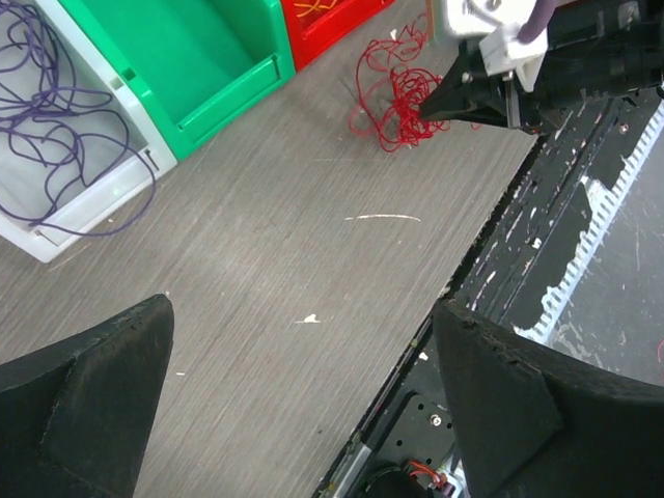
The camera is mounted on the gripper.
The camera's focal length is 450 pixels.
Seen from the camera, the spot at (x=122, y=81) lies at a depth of 11 inches.
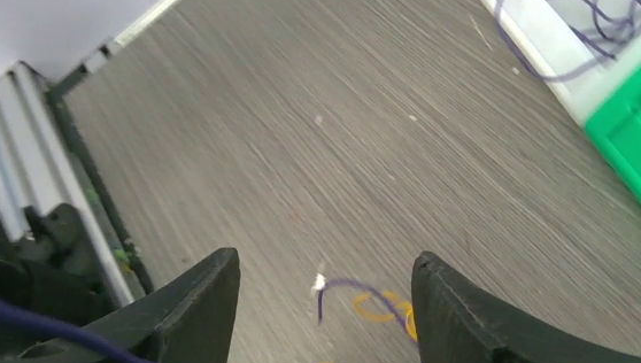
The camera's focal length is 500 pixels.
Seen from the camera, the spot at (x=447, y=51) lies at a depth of 14 inches.
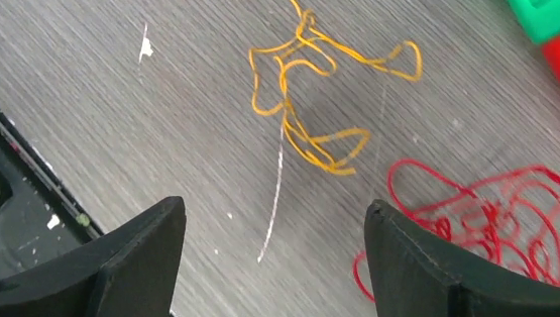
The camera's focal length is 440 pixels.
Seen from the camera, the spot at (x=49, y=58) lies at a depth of 11 inches.
